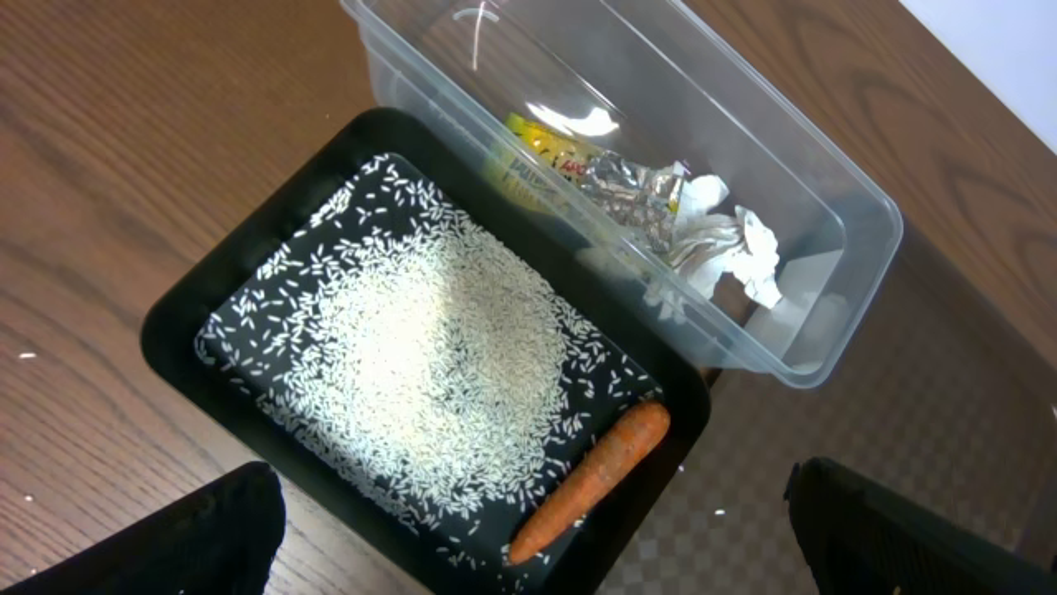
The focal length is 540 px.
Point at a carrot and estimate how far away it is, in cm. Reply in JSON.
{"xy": [630, 440], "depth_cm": 32.1}
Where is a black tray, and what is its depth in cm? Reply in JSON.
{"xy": [383, 131], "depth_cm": 32.0}
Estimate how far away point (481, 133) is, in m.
0.267
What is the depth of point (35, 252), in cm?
28.4
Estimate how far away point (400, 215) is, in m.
0.332
